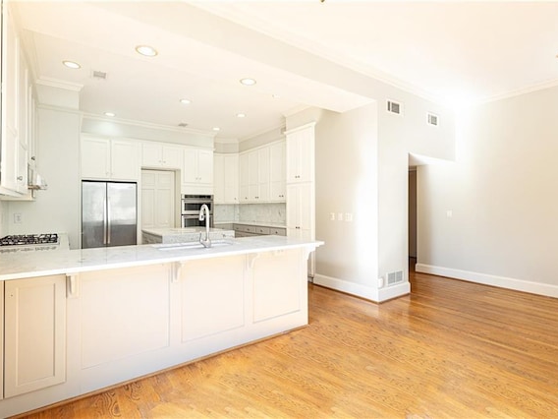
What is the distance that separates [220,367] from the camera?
248 cm

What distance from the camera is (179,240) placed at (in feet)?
14.7

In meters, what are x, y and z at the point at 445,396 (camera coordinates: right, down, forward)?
(1.10, 1.23, 2.06)

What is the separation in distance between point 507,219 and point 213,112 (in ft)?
15.8

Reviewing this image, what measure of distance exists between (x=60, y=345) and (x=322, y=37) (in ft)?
10.7

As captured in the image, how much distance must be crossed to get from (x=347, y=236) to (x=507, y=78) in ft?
9.46

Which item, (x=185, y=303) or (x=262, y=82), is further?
(x=262, y=82)

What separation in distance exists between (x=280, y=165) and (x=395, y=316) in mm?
3418

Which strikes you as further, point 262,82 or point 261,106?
point 261,106

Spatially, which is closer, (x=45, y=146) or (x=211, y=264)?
(x=211, y=264)

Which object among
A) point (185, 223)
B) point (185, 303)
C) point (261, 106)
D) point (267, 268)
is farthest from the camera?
point (185, 223)

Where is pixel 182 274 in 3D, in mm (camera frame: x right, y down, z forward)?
(-766, 519, 2537)

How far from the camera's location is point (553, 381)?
2223mm

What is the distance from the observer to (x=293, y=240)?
3.27 m

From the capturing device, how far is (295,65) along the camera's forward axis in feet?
10.1

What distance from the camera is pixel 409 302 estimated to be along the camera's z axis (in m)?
4.05

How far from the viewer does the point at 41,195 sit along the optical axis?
12.9ft

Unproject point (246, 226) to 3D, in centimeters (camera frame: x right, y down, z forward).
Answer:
(-71, 38, 695)

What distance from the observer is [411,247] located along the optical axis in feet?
24.0

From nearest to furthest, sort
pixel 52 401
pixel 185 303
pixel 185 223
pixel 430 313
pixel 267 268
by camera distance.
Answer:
pixel 52 401 < pixel 185 303 < pixel 267 268 < pixel 430 313 < pixel 185 223

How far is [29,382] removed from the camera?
1950 mm

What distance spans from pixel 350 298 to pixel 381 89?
108 inches

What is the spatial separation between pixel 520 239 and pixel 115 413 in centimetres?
517
